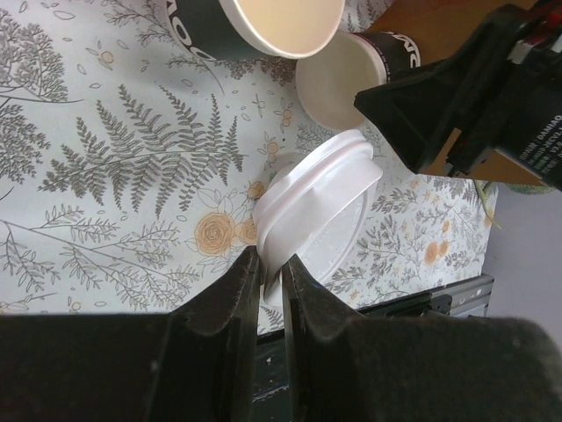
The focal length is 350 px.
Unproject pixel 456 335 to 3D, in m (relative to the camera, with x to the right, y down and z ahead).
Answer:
(0.017, 0.011, 0.032)

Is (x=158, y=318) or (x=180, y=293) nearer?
(x=158, y=318)

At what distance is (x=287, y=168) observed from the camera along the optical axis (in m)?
0.336

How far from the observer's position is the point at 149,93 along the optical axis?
25.5 centimetres

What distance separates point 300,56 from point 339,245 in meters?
0.110

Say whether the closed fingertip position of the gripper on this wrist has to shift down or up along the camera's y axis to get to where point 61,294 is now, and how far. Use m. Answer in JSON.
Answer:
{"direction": "down", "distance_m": 0.040}

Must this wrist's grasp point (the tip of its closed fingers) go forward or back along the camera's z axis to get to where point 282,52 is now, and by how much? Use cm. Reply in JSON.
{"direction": "forward", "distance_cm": 3.9}

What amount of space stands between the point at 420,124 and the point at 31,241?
0.269 meters

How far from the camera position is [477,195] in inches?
24.98

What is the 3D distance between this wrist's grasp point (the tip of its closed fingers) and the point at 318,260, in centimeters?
3.1

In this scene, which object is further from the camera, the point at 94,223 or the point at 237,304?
the point at 94,223

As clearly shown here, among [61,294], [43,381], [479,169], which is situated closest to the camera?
[43,381]

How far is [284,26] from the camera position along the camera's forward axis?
19.7 cm

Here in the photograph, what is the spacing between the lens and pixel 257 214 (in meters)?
0.131

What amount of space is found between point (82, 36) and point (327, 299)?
0.238m

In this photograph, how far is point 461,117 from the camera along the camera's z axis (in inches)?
7.35

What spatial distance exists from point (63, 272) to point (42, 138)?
0.307 ft

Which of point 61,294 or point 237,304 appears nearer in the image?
point 237,304

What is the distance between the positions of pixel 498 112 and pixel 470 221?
20.87 inches

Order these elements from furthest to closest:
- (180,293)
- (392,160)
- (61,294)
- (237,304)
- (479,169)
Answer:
1. (392,160)
2. (479,169)
3. (180,293)
4. (61,294)
5. (237,304)

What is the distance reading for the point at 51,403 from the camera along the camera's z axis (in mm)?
28

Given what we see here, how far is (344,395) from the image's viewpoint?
0.127 ft

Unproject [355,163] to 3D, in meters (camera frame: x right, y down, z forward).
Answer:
(0.031, -0.020, 0.132)

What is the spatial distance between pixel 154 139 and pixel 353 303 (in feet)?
1.091

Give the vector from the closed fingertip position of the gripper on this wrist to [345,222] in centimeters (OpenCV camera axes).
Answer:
(3.7, -1.4, 2.2)

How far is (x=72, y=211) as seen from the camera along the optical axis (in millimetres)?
239

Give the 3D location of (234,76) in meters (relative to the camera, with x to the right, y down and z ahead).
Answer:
(-0.034, -0.118, 0.294)
